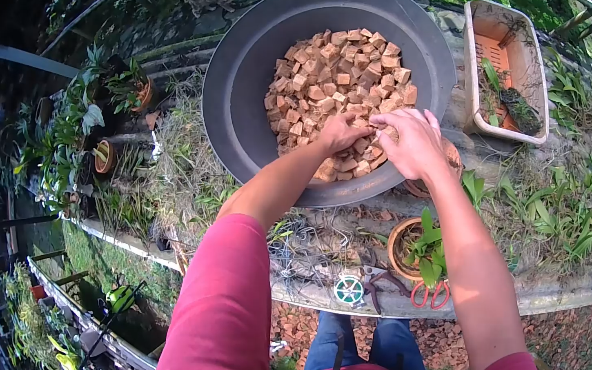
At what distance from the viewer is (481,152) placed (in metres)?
0.597

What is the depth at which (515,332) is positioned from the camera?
0.171 metres

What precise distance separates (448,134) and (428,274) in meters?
0.419

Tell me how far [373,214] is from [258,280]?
1.660ft

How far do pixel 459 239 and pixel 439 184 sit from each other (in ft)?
0.269

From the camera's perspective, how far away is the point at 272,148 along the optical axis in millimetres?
631

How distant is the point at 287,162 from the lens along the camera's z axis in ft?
1.199

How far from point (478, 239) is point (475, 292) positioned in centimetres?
7.0

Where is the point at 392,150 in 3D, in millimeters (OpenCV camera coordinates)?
(145, -54, 361)

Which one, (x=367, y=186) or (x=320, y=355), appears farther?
(x=320, y=355)

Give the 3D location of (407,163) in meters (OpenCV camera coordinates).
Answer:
(0.163, -0.033, 0.344)

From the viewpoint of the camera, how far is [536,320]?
85.1 centimetres

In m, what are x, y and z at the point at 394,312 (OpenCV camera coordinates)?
(0.280, 0.382, 0.637)

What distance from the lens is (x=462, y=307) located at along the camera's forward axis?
0.790 feet

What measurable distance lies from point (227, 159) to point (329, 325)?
60.3cm

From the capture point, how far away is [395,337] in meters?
0.628

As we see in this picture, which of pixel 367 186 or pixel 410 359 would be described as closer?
pixel 367 186

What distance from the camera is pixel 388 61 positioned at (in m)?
0.502

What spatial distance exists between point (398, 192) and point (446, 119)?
27.1 centimetres

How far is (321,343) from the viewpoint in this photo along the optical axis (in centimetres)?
64.5
